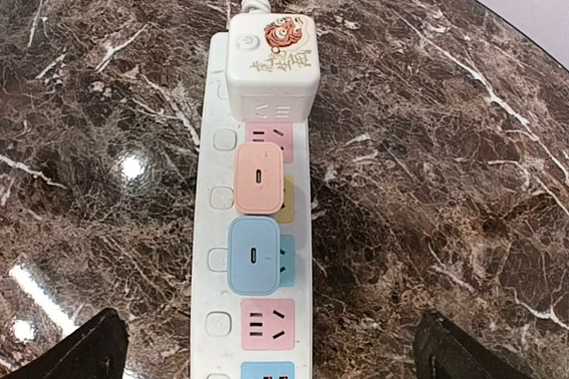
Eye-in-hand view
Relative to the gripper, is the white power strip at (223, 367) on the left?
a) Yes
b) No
a
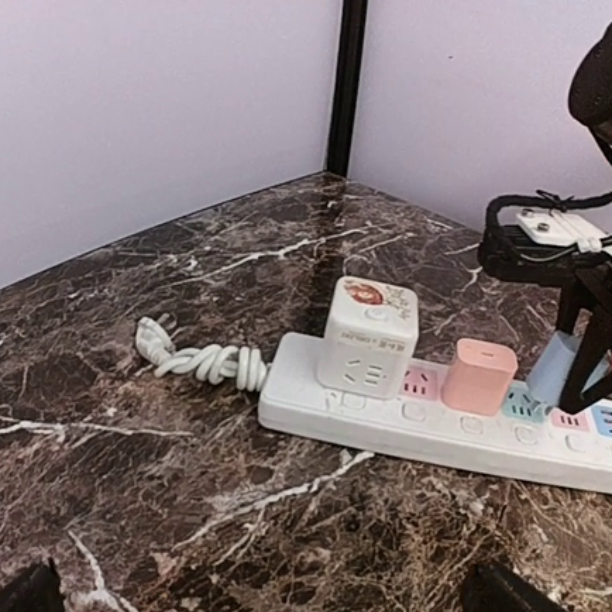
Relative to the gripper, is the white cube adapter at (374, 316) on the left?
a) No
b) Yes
a
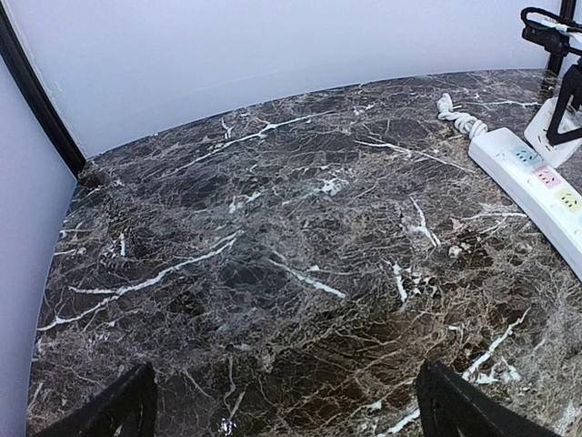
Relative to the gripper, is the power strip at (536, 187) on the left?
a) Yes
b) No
b
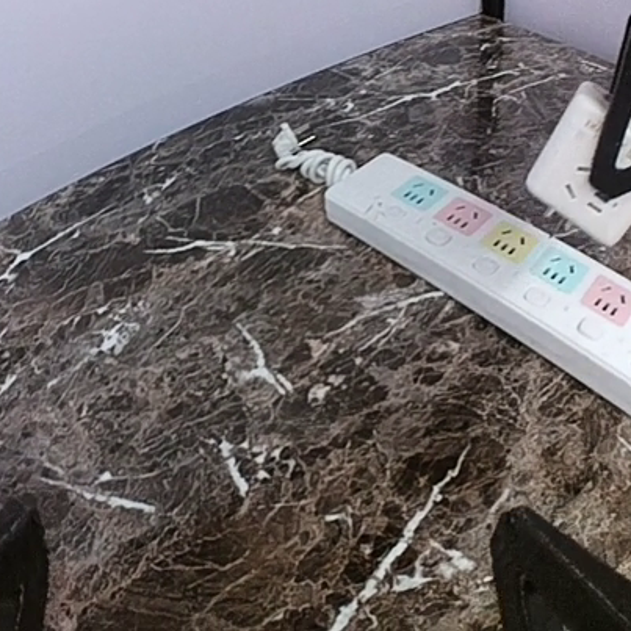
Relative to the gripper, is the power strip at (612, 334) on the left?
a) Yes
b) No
b
